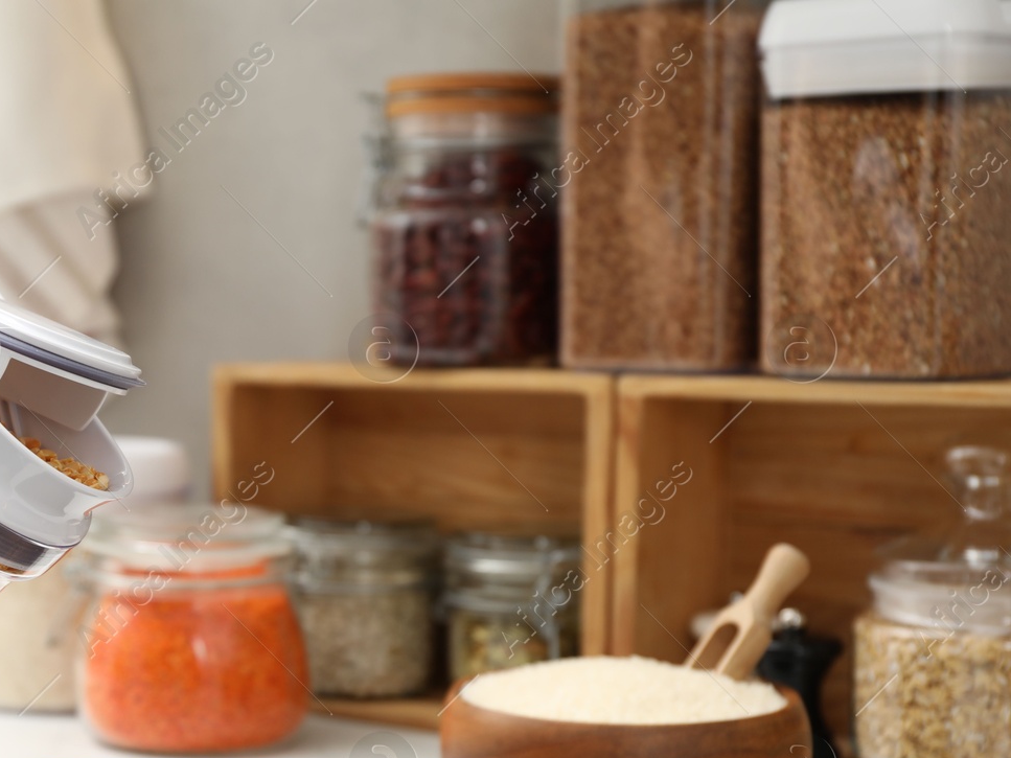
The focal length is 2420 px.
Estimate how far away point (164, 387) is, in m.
1.382
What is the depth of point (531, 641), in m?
1.142
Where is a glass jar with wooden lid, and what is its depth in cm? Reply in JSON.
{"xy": [466, 221], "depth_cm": 111.5}
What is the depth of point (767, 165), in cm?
100.9
